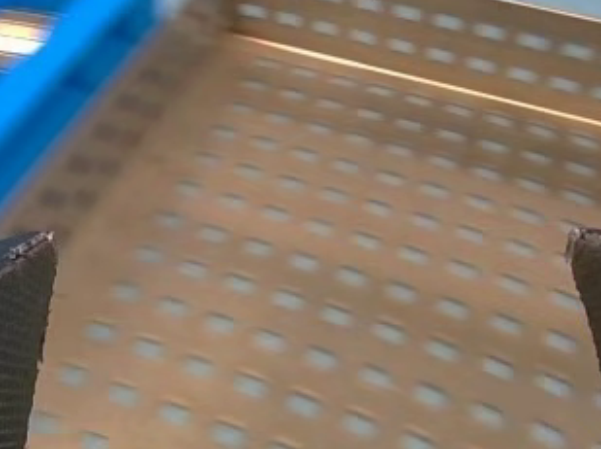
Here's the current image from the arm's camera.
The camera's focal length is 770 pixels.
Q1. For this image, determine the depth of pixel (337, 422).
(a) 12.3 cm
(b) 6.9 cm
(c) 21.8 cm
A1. (c)

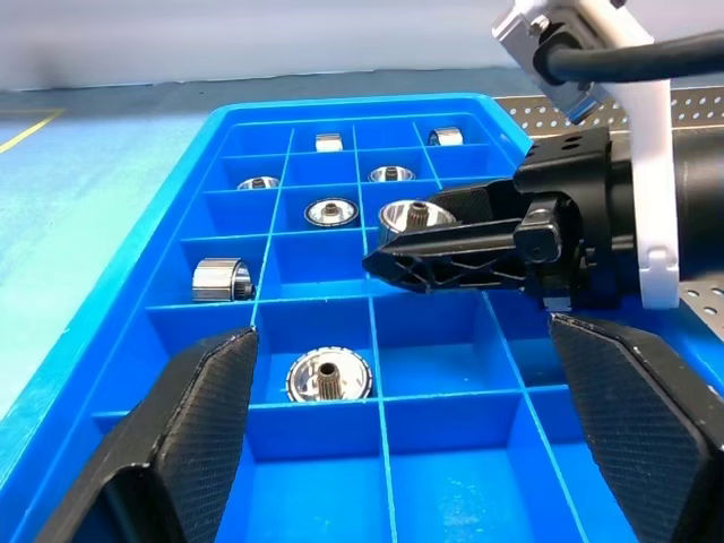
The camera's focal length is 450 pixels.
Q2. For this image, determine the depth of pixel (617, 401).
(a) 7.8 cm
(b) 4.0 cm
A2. (a)

